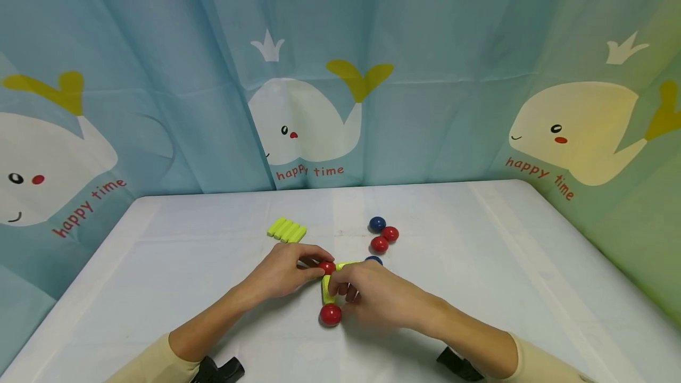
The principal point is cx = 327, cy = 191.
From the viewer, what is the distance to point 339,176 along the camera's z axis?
64.5 cm

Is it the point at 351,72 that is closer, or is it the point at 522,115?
the point at 351,72

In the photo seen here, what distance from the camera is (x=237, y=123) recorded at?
0.51 meters

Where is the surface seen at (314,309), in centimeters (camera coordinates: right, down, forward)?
(-2.2, 21.9, 42.1)

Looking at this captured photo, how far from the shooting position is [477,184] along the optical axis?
0.67m

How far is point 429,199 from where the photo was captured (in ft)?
2.03

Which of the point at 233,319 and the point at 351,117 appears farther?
the point at 351,117

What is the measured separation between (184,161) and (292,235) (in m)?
0.32

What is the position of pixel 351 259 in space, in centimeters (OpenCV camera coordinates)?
(4.5, 14.5, 48.5)

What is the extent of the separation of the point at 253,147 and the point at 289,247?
0.28m

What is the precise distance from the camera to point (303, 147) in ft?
1.90

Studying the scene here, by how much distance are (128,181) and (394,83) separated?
0.65 metres

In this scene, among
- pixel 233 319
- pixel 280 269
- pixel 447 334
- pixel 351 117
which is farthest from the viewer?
pixel 351 117

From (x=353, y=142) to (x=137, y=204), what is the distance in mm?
548

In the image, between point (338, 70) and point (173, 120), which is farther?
point (173, 120)

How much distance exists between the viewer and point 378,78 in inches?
17.74

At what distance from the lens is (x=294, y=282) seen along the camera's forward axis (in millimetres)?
366

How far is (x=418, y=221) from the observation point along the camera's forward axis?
55.8cm

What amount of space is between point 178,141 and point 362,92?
0.40 meters

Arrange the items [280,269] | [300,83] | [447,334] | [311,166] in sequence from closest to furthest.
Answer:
[447,334]
[280,269]
[300,83]
[311,166]

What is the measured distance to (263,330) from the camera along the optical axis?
396 mm

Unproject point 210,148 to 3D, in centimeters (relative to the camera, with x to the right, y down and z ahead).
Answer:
(-25.4, -10.4, 54.9)

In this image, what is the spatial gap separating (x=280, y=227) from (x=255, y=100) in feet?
0.92
